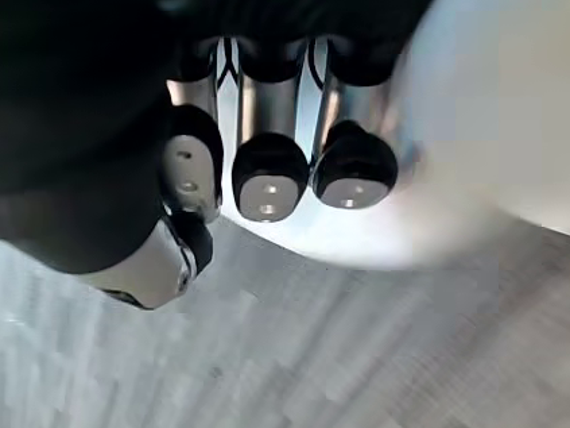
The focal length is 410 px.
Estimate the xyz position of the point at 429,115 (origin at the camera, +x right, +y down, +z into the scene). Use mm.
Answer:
(39, -26, 123)

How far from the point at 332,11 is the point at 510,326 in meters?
0.760

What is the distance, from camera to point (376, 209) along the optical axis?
5.83 inches

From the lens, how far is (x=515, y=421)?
73.5cm

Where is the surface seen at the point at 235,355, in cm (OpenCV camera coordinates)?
(-12.3, 35.5, 98.2)

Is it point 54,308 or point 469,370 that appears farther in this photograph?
point 54,308

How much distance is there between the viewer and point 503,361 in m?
0.723

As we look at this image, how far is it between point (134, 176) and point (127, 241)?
0.018m

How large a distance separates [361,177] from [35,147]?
0.066 meters

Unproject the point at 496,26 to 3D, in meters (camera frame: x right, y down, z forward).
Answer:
(0.048, -0.043, 0.108)

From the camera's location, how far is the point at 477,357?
2.424ft

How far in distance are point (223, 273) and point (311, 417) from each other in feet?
1.307

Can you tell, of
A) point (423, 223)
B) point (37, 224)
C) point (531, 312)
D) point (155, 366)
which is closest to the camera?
point (37, 224)

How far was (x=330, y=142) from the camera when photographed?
0.099m

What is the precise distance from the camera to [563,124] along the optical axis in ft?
0.378

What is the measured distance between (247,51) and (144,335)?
1166 millimetres

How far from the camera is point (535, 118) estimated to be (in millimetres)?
116

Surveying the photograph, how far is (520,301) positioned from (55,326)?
52.91 inches

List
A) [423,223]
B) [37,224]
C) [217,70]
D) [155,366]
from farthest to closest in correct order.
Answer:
[155,366] → [423,223] → [217,70] → [37,224]

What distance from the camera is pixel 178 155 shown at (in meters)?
0.096

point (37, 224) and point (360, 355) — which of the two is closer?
point (37, 224)

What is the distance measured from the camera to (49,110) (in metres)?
0.057

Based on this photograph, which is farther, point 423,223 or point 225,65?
point 423,223
